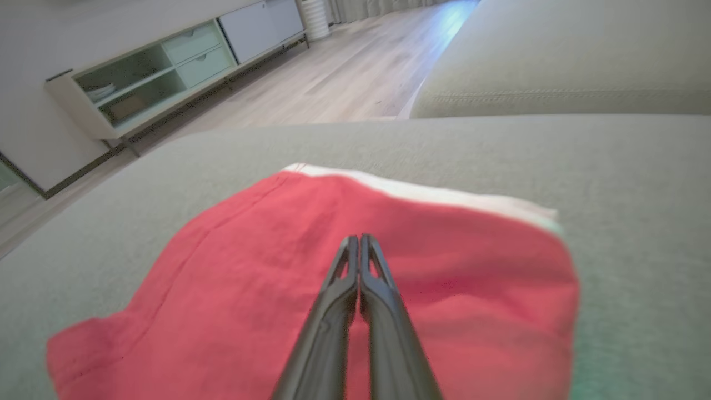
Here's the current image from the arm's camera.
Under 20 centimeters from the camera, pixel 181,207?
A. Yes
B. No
B. No
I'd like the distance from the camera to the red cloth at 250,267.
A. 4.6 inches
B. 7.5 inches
A. 4.6 inches
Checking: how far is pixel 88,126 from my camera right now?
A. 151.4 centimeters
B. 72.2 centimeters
A. 151.4 centimeters
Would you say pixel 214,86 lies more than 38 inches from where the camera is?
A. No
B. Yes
B. Yes
